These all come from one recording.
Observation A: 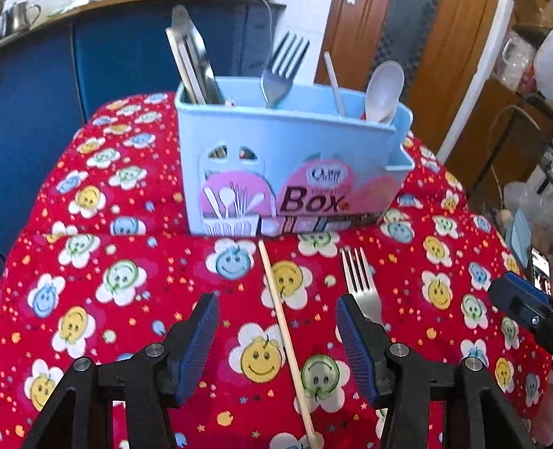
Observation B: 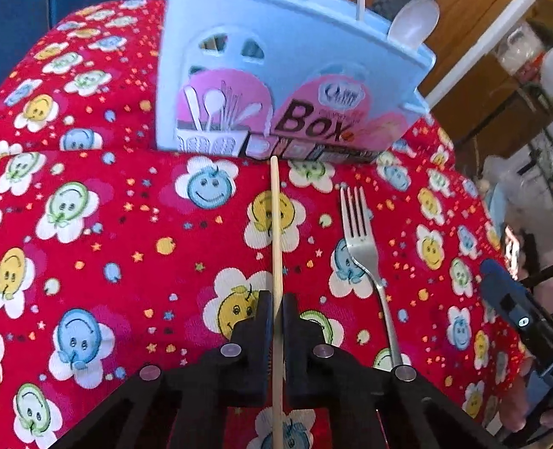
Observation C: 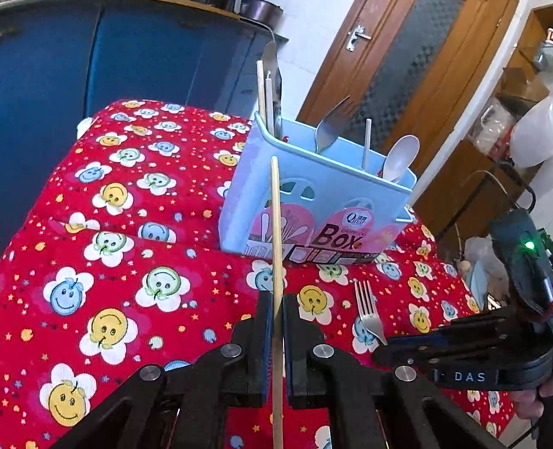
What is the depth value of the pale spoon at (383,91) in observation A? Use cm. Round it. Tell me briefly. Approximately 19 centimetres.
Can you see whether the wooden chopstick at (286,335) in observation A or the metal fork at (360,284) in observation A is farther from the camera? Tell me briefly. The metal fork, it's more distant.
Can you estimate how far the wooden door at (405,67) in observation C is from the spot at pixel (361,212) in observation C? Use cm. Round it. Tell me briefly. Best guess: 147 centimetres.
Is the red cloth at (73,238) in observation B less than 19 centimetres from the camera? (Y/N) Y.
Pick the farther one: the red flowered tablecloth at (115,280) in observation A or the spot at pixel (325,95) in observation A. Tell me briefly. The spot at pixel (325,95) in observation A is more distant.
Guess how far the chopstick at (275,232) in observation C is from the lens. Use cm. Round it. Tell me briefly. Depth: 14 centimetres.
